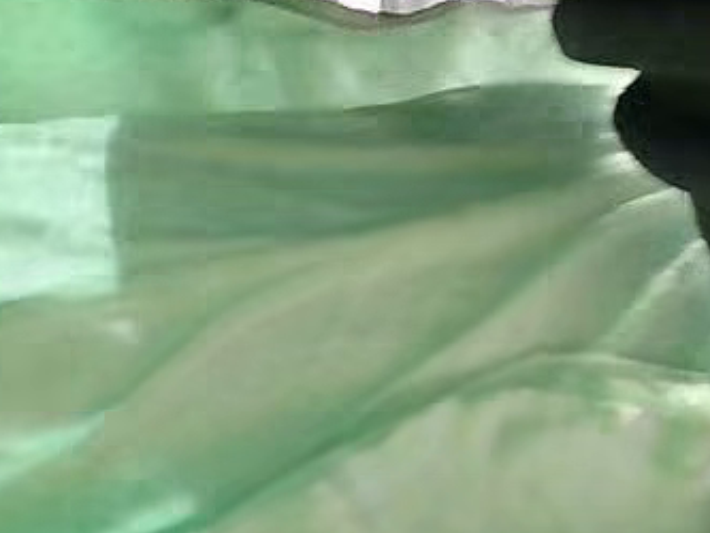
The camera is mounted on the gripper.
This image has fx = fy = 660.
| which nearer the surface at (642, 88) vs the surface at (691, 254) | the surface at (642, 88) |
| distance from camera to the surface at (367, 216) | 4 in |
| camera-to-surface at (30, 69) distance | 5 in |
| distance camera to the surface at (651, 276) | 4 in |
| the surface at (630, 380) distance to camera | 4 in |
